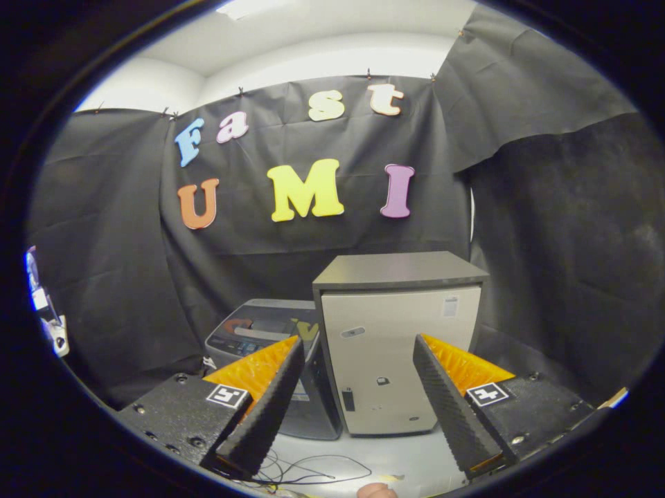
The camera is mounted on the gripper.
Input: Tell me how far it is between the grey top-loading washing machine at (257,330) and the pale cabinet at (395,360). Report lengths in centimetres.
Output: 57.1
Input: The pale cabinet at (395,360) and the spot at pixel (188,292): which is further from the camera?
Output: spot at pixel (188,292)
Input: What margin of depth does the spot at pixel (199,182) have over the grey top-loading washing machine at (257,330), in centimetres?
Output: 33.2
Input: distance camera the spot at pixel (432,305)
Report lengths in centimetres.
Output: 39.9
Input: The spot at pixel (546,236) is how far from the spot at pixel (199,182), in centimetres?
Output: 160.6
Input: Find the depth of the spot at pixel (414,124). Report lengths in centimetres.
Output: 88.5
Input: I'd like to know how much farther the spot at pixel (391,245) is than the spot at pixel (472,135) from where the camera is. Report lengths in centimetres.
Output: 46.4
